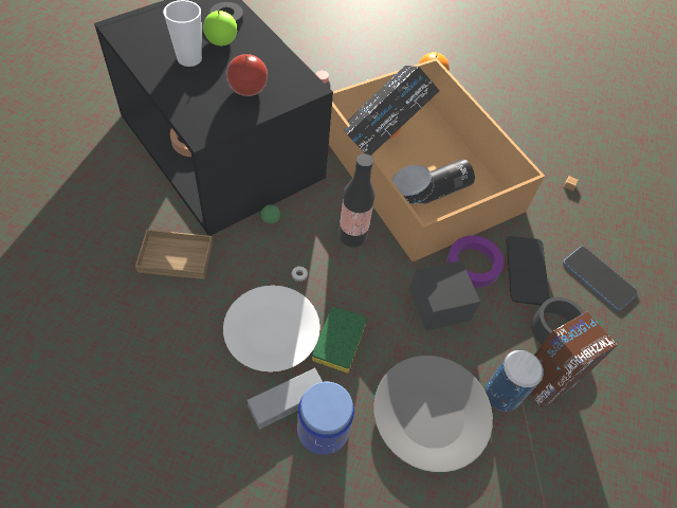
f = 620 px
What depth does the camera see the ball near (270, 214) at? 50 inches.
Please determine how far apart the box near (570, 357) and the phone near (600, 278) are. 14 inches.
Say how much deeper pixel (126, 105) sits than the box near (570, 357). 17 inches.
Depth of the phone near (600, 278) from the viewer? 50 inches.
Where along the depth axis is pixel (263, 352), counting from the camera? 44 inches.
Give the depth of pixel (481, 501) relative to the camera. 40 inches.
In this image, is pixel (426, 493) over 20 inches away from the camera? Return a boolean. True
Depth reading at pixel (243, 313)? 46 inches.
